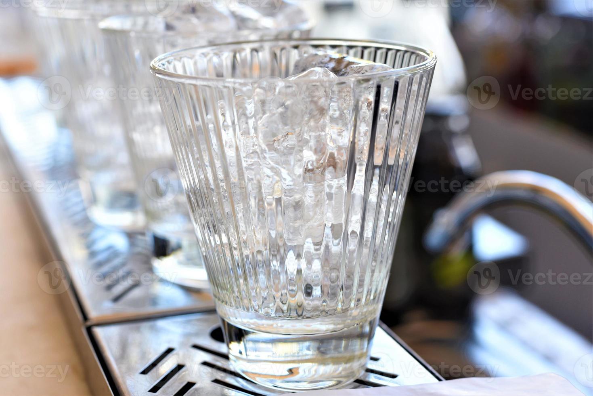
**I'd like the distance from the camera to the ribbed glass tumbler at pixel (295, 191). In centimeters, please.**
28.5 cm

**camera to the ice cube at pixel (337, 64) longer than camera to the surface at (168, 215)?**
no

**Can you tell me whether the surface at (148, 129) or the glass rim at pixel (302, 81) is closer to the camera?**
the glass rim at pixel (302, 81)

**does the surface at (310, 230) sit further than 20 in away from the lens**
no

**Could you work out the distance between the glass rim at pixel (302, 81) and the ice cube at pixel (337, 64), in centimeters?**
4.5 cm

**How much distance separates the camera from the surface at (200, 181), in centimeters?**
29.9 cm

